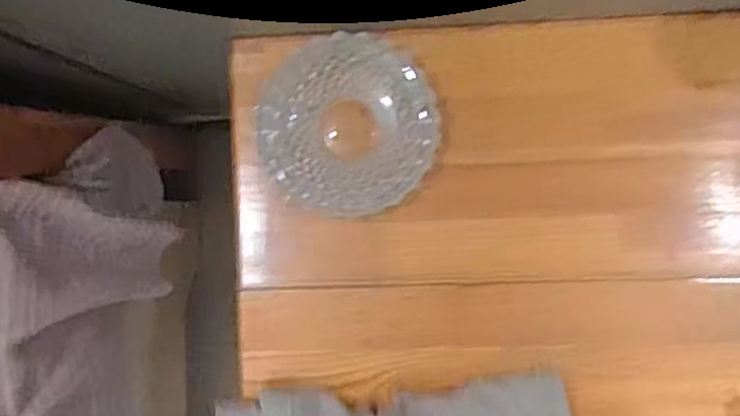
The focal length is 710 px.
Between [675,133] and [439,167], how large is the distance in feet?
0.555

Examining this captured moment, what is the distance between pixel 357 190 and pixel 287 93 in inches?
3.36

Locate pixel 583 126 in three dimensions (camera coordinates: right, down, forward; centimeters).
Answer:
(15.6, -6.0, 52.2)

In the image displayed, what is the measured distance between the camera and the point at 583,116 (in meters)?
0.520

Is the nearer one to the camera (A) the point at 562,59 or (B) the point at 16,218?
(A) the point at 562,59

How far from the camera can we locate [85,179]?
68.2cm

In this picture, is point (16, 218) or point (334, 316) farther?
point (16, 218)

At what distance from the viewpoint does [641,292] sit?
1.682ft

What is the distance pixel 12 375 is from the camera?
23.75 inches

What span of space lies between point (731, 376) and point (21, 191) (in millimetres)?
583

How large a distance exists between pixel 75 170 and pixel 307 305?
306 mm

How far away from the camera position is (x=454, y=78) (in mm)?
516

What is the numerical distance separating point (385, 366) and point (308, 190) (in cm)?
13.8

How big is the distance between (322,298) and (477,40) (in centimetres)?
21.7

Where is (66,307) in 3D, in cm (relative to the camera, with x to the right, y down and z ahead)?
(-27.3, 9.0, 64.2)

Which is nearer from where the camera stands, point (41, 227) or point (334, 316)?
point (334, 316)

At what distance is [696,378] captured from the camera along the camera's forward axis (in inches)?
20.12

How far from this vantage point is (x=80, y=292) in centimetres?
65.6

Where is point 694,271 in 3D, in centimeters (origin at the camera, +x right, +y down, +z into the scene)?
(23.0, 4.5, 50.5)

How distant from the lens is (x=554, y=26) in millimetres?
508

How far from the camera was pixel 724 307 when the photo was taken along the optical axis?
50.6 cm
